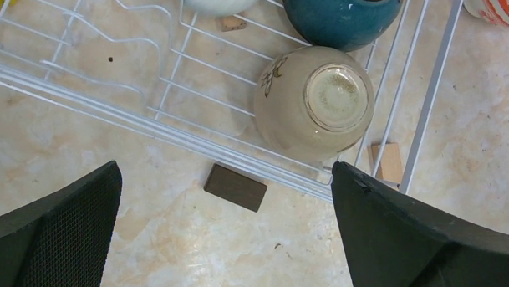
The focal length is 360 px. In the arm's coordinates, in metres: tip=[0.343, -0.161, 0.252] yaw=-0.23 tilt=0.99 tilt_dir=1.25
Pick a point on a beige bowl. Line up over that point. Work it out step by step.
Beige bowl: pixel (315, 97)
Where the gripper would land: (195, 169)
Error right in the image ≈ 0.096 m
Error up in the image ≈ 0.062 m
Image right, in the arm's axes = (cos(yaw), sin(yaw)) = (cos(-0.23), sin(-0.23)) = (0.974, -0.228)
Image up, in the arm's axes = (-sin(yaw), cos(yaw)) = (0.228, 0.974)
Move = error right × image right + error up × image up = 0.096 × (0.974, -0.228) + 0.062 × (0.228, 0.974) = (0.108, 0.038) m
Target = tip + move = (0.343, -0.161) + (0.108, 0.038) = (0.451, -0.123) m
Length of the move = √(0.108² + 0.038²) = 0.114 m
Lined up before the move (within 0.02 m)? 0.114 ≥ 0.02, so no
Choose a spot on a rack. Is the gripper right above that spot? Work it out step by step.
Rack: pixel (99, 45)
Where the gripper would land: (195, 169)
Error right in the image ≈ -0.102 m
Error up in the image ≈ 0.126 m
Image right, in the arm's axes = (cos(yaw), sin(yaw)) = (cos(-0.23), sin(-0.23)) = (0.974, -0.228)
Image up, in the arm's axes = (-sin(yaw), cos(yaw)) = (0.228, 0.974)
Move = error right × image right + error up × image up = -0.102 × (0.974, -0.228) + 0.126 × (0.228, 0.974) = (-0.071, 0.146) m
Target = tip + move = (0.343, -0.161) + (-0.071, 0.146) = (0.272, -0.015) m
Length of the move = √((-0.071)² + 0.146²) = 0.162 m
Lined up (within 0.02 m)? 0.162 ≥ 0.02, so no
